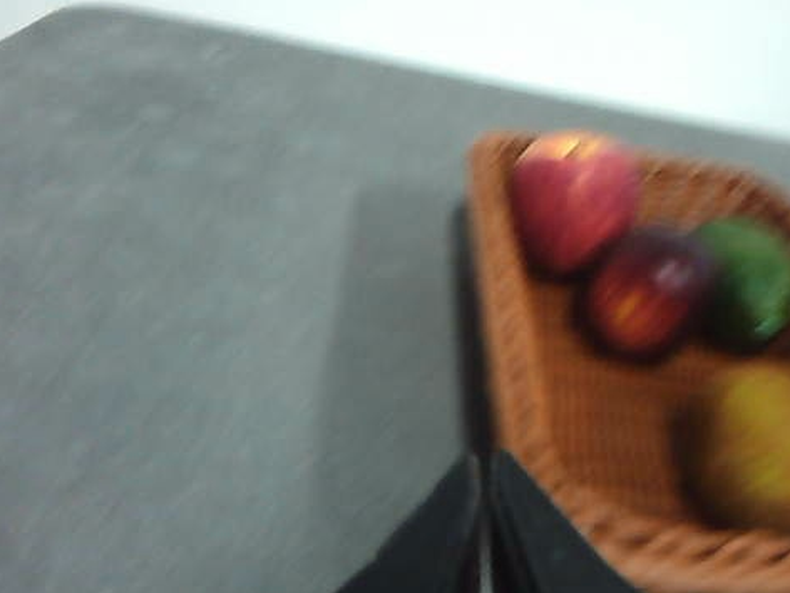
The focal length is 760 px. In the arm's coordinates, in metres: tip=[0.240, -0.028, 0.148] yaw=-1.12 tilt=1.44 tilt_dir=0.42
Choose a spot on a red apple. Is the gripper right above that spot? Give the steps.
Red apple: pixel (576, 181)
Going straight down, the gripper lands: below the picture
Gap right in the picture ≈ 0.053 m
Gap up in the picture ≈ 0.265 m
Picture right, in the arm's axes = (cos(yaw), sin(yaw)) = (cos(-1.12), sin(-1.12)) = (0.436, -0.900)
Picture up, in the arm's axes = (-sin(yaw), cos(yaw)) = (0.900, 0.436)
Move = gap right · picture right + gap up · picture up = 0.053 · (0.436, -0.900) + 0.265 · (0.900, 0.436) = (0.262, 0.068) m
New position = tip + move = (0.240, -0.028) + (0.262, 0.068) = (0.502, 0.040) m
Length of the move = √(0.262² + 0.068²) = 0.271 m
Lined up (within 0.02 m)? 0.271 ≥ 0.02, so no
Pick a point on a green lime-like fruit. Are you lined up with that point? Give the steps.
Green lime-like fruit: pixel (759, 292)
Going straight down, the gripper lands: below the picture
Gap right in the picture ≈ 0.146 m
Gap up in the picture ≈ 0.227 m
Picture right, in the arm's axes = (cos(yaw), sin(yaw)) = (cos(-1.12), sin(-1.12)) = (0.436, -0.900)
Picture up, in the arm's axes = (-sin(yaw), cos(yaw)) = (0.900, 0.436)
Move = gap right · picture right + gap up · picture up = 0.146 · (0.436, -0.900) + 0.227 · (0.900, 0.436) = (0.268, -0.032) m
New position = tip + move = (0.240, -0.028) + (0.268, -0.032) = (0.508, -0.060) m
Length of the move = √(0.268² + (-0.032)²) = 0.270 m
Lined up (within 0.02 m)? 0.270 ≥ 0.02, so no
